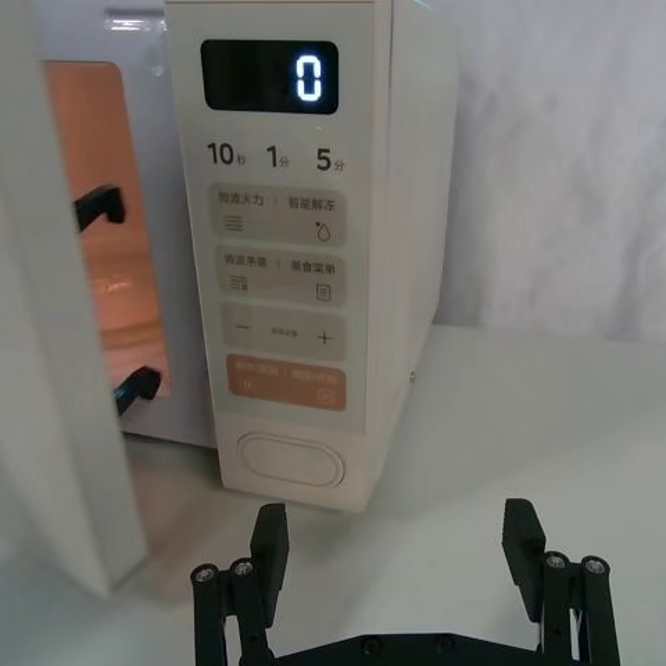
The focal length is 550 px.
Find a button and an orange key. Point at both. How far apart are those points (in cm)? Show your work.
Button: pixel (290, 459), depth ~ 27.5 cm
Orange key: pixel (286, 380), depth ~ 25.4 cm
Gap across the image ~ 4.2 cm
Depth gap = 27.5 - 25.4 = 2.1 cm
Straight-line distance = sqrt(gap across the image**2 + depth gap**2) = sqrt(4.2**2 + 2.1**2) = 4.7 cm
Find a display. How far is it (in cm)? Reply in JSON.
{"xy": [269, 74], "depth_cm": 19.6}
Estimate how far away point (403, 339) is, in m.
0.32
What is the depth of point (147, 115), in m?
0.21
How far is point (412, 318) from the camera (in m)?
0.35
